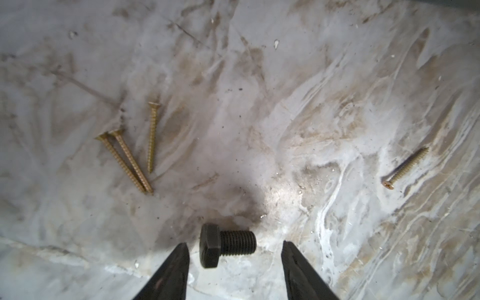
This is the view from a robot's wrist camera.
Query: If the gripper stays put, does the brass wood screw at pixel <419, 155> need to shift left to align with it?
Result: yes
Query: Locate the black hex-head screw at pixel <219, 243> first; is the brass wood screw at pixel <419, 155> on its left or right side in the image?
Result: right
Query: in the photo, does the brass wood screw at pixel <419, 155> have to go down or up to get to the black hex-head screw at pixel <219, 243>?
Result: down
Query: Quick check: if the gripper pushes 100 mm straight ahead, do the fingertips go beyond the brass wood screw at pixel <419, 155>?
Result: yes
